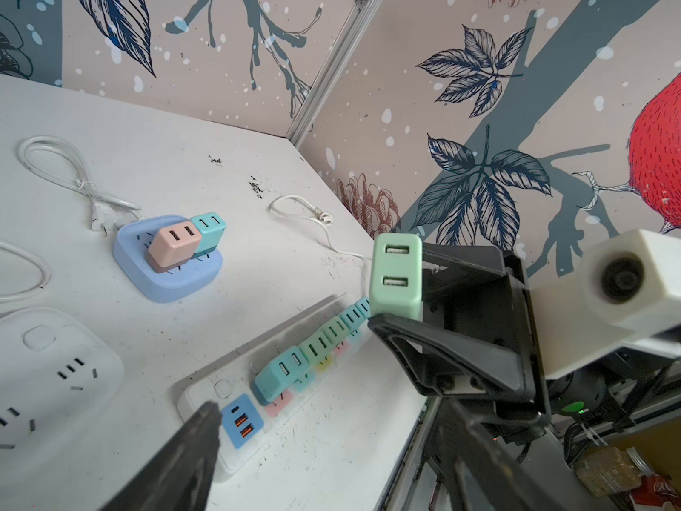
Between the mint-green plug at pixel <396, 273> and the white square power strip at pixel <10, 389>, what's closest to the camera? the mint-green plug
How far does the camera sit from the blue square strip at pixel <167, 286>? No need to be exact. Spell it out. thirty centimetres
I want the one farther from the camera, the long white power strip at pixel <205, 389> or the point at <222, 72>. the point at <222, 72>
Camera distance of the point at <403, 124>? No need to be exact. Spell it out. seventy-three centimetres
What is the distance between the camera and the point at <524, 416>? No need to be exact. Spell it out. sixteen centimetres
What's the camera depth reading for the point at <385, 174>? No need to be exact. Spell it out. seventy-nine centimetres
